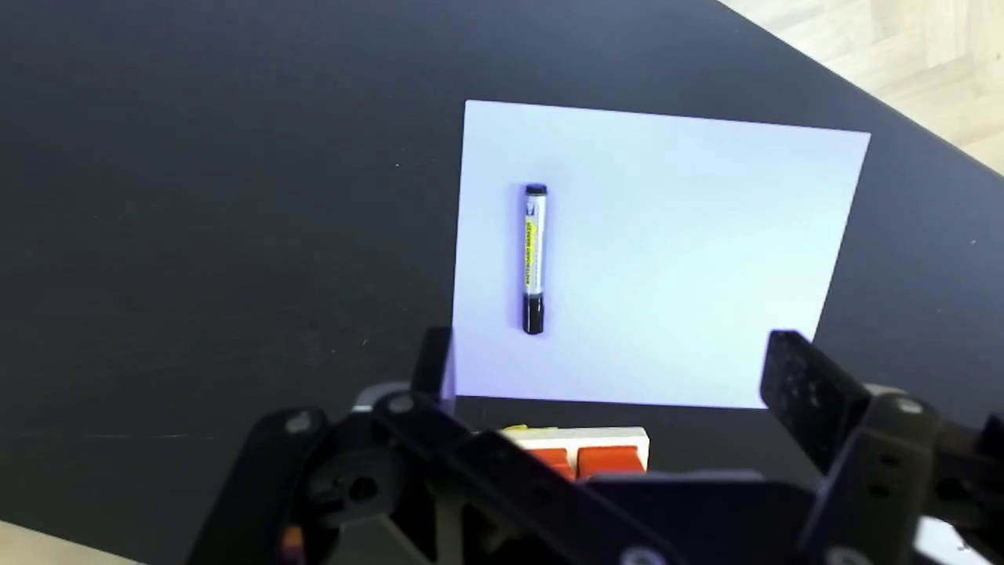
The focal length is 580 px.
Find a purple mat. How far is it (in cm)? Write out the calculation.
Pixel: (674, 235)
Opposite edges: (456, 247), (831, 273)
Size in pixels = sqrt((831 - 456)^2 + (273 - 247)^2) = 376 px
Physical size: about 32.9 cm
Distance from the camera = focal length * physical size / size in pixels = 580 * 32.9 / 376 = 50.8 cm
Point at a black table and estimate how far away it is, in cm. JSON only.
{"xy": [235, 196], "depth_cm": 45.6}
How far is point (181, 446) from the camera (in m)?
0.54
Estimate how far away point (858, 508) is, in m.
0.08
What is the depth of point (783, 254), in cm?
49.8
